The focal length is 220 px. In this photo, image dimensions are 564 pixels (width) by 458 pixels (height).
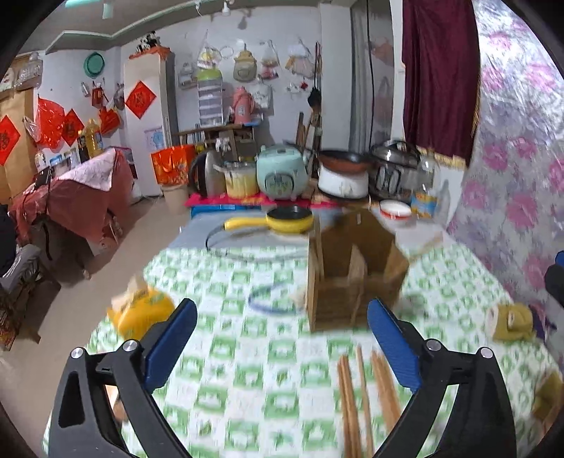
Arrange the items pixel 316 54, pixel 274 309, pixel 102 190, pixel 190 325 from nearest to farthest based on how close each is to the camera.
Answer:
pixel 190 325, pixel 274 309, pixel 102 190, pixel 316 54

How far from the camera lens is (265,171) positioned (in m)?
0.84

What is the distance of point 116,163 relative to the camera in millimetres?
1273

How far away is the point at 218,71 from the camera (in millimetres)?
1522

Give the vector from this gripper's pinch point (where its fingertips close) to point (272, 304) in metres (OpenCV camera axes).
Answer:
(-0.020, 0.086, 0.267)

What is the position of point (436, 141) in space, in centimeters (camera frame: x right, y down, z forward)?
(68.0, -43.8, 71.3)

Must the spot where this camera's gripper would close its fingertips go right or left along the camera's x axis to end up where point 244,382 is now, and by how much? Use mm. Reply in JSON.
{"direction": "left", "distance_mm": 54}

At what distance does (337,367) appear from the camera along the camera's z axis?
27.6cm

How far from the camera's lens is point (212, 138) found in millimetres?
1860

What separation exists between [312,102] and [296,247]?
200.7 cm

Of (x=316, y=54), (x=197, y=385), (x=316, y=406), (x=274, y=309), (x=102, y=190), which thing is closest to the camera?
(x=316, y=406)

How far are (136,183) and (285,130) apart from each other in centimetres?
188.8

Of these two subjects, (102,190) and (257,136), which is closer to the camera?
(102,190)

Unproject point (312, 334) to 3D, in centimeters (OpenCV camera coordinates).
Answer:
(4.9, 15.7, 33.5)

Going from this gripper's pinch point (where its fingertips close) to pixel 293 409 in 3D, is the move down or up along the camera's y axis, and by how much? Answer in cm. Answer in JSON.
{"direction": "down", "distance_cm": 18.6}

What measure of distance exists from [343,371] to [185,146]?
202.0 cm

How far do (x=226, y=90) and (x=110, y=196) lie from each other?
1569mm

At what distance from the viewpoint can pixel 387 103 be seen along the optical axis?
185.9cm

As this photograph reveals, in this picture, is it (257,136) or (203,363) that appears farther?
(257,136)

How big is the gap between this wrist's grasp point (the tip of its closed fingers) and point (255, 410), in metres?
0.21

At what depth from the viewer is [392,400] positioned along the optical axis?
0.688 feet

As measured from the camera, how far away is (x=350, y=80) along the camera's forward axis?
1.68 m

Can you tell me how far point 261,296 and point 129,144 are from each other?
2.80 meters

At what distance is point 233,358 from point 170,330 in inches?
10.05

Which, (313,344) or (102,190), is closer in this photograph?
(313,344)

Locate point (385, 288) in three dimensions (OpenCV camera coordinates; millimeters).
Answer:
(154, 72, 297)

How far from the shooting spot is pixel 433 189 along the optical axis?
2.227 ft
